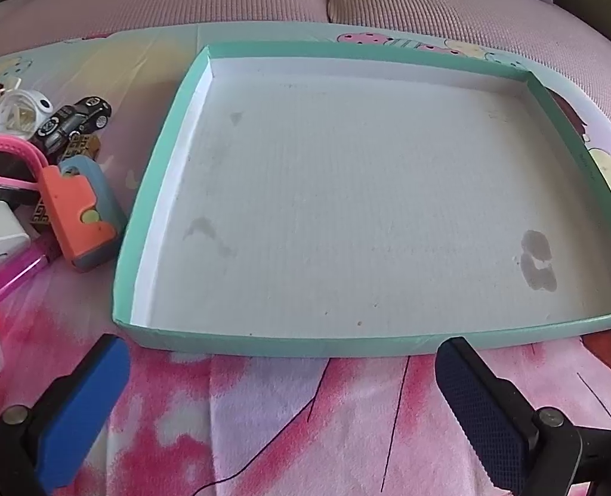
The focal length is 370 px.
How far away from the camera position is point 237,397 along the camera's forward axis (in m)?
0.15

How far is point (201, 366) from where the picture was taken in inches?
6.09

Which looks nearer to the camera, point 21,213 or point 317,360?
point 317,360

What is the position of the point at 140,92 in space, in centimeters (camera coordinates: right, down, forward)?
(-13.9, -13.2, 26.9)

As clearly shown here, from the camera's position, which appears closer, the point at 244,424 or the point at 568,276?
the point at 244,424

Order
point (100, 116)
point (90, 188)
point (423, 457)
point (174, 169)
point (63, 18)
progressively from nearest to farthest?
point (423, 457)
point (90, 188)
point (174, 169)
point (100, 116)
point (63, 18)

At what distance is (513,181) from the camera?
223 millimetres

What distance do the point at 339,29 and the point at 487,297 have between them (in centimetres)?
32.6

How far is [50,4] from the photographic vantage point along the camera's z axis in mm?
480

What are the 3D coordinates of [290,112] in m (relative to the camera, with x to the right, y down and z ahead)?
(-0.010, -0.097, 0.251)

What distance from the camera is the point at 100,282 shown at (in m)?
0.17

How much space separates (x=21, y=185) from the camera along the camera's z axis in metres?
0.18

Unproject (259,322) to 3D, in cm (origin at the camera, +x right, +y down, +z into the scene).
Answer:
(-2.1, 3.5, 16.7)

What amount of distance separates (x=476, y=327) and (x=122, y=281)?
169 mm

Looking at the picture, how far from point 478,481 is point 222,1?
0.57 metres

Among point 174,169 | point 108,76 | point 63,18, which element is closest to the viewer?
point 174,169

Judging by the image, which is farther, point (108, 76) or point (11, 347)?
point (108, 76)

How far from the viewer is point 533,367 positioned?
0.16 meters

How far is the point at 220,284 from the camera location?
0.579 feet

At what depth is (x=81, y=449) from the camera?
6.8 centimetres

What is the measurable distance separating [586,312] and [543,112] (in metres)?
0.18

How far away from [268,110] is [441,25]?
342 mm

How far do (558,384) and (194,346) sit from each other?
0.596 ft
